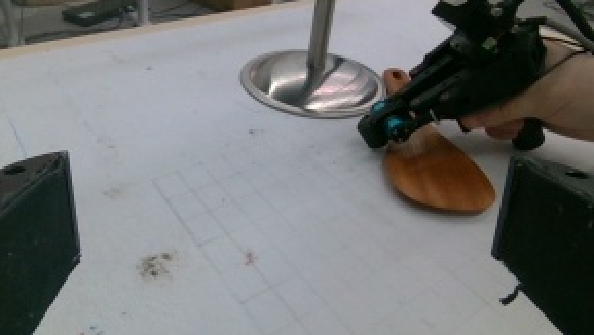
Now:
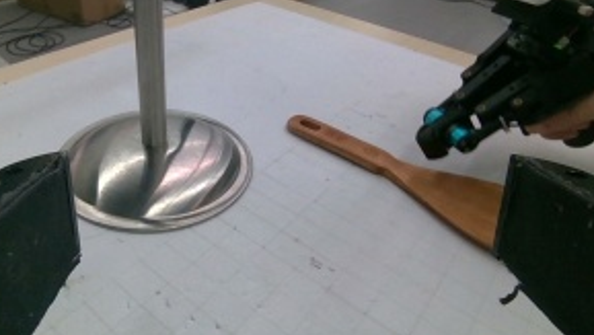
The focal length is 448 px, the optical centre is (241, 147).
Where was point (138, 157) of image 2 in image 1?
[303, 71]
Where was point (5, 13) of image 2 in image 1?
[168, 0]
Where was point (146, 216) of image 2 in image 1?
[306, 106]
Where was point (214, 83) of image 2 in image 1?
[361, 41]
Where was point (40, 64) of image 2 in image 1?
[228, 15]
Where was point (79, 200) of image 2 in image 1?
[259, 92]
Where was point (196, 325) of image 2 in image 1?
[336, 167]
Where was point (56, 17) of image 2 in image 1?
[209, 7]
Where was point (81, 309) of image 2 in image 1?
[261, 145]
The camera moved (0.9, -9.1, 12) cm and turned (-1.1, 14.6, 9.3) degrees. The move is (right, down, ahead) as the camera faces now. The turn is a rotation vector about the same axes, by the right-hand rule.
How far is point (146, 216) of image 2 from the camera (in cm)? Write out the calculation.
Match in image 1: (306, 106)
Lens distortion: small
Corrected for the turn = (306, 106) rotated by (1.1, -14.6, -9.3) degrees = (183, 97)
Disparity in y = 97 - 216 = -119 px
Pixels from centre = 97 - 147 = -50 px
Depth = (focal length · move down - pixels from centre · move ahead) / disparity = (448 · (-9.1) - (-50) · 12) / (-119) = (-4076.8 - (-600)) / (-119) = -3476.8 / (-119) = 29.2 cm
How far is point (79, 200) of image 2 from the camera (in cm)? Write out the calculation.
Match in image 1: (259, 92)
Lens distortion: small
Corrected for the turn = (259, 92) rotated by (1.1, -14.6, -9.3) degrees = (133, 89)
Disparity in y = 89 - 200 = -111 px
Pixels from centre = 89 - 147 = -58 px
Depth = (focal length · move down - pixels from centre · move ahead) / disparity = (448 · (-9.1) - (-58) · 12) / (-111) = (-4076.8 - (-696)) / (-111) = -3380.8 / (-111) = 30.5 cm
